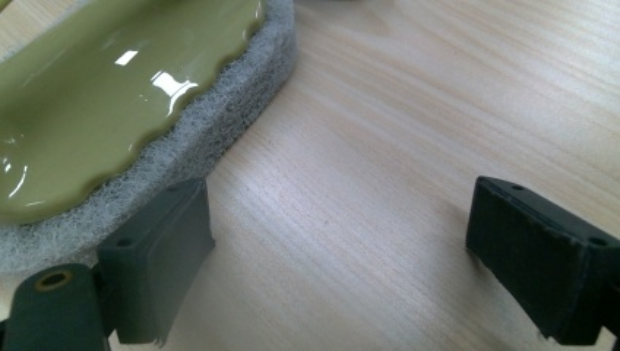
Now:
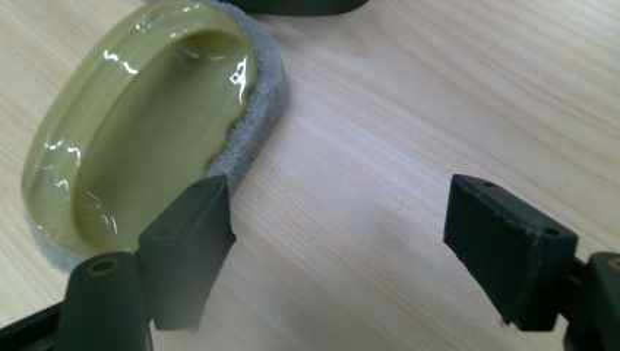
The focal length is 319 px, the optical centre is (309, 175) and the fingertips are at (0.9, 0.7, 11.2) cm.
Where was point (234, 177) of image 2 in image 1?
[218, 137]
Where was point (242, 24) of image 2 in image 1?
out of view
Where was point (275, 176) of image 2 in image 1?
[273, 150]
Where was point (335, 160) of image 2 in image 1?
[352, 136]
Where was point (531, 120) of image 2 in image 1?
[590, 107]
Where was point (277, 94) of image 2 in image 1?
[285, 45]
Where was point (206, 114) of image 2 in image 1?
[194, 41]
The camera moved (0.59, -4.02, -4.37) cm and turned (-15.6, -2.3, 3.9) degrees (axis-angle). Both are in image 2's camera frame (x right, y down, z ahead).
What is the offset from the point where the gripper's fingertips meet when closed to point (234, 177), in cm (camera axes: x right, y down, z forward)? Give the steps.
Same point in image 1: (218, 137)
Lens distortion: small
Without the rotation = (218, 137) rotated by (15.6, 2.3, -3.9) degrees = (220, 51)
Disparity in y = 51 - 177 = -126 px
Pixels from centre = 51 - 175 = -124 px
Depth = (focal length * move down - pixels from centre * move ahead) / disparity = (319 * (-4.02) - (-124) * (-4.37)) / (-126) = (-1282.38 - 541.88) / (-126) = -1824.26 / (-126) = 14.5 cm
Right of the camera = (x - centre x) * depth / focal length = (234 - 309) * 14.5 / 319 = -3.4 cm
Down from the camera = (y - centre y) * depth / focal length = (177 - 175) * 14.5 / 319 = 0.1 cm
Offset = (right, down, depth) - fingertips = (-3.4, 0.1, 14.5) - (0.9, 0.7, 11.2) = (-4.3, -0.6, 3.3) cm
Between the fingers? no
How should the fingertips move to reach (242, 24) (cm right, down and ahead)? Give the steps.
Same point in image 1: out of view, so can't triangulate
Depth by eye: about 14.4 cm
Right of the camera = (x - centre x) * depth / focal length = (242 - 309) * 14.4 / 319 = -3.0 cm
Down from the camera = (y - centre y) * depth / focal length = (24 - 175) * 14.4 / 319 = -6.8 cm
Offset = (right, down, depth) - fingertips = (-3.0, -6.8, 14.4) - (0.9, 0.7, 11.2) = (-3.9, -7.5, 3.2) cm
Between the fingers? no
